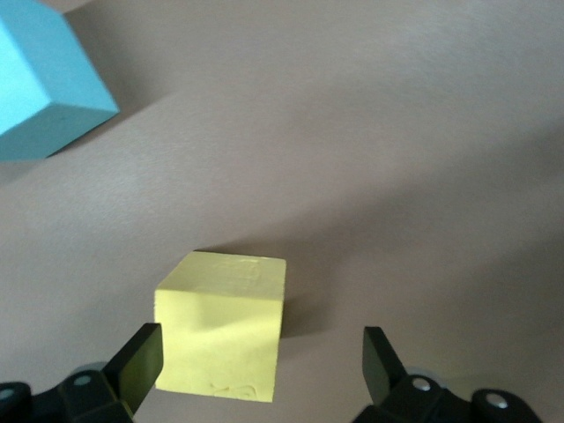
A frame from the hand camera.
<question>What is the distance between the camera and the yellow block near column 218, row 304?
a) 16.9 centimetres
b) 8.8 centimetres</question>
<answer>a</answer>
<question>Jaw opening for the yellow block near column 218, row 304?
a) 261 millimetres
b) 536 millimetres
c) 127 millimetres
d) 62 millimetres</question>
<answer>d</answer>
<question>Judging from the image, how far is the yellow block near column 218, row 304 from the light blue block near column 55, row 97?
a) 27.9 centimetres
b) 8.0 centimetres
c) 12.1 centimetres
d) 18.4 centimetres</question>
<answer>c</answer>
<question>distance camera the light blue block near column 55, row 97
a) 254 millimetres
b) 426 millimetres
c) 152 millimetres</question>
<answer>c</answer>
